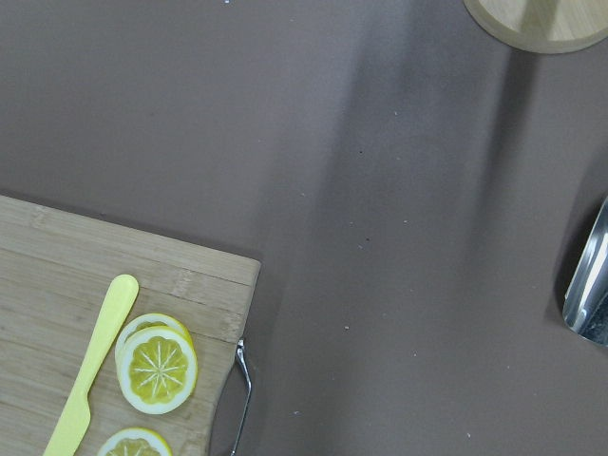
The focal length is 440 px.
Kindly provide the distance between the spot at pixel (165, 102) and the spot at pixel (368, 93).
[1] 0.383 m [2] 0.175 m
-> 2
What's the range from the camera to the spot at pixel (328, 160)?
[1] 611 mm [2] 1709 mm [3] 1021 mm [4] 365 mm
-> 4
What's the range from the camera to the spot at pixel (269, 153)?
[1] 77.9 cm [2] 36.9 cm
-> 2
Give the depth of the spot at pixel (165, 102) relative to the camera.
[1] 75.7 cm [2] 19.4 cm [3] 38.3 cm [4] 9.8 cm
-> 3
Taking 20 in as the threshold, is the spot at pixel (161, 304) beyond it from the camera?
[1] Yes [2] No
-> 2
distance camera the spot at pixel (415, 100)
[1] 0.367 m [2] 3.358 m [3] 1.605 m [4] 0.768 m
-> 1
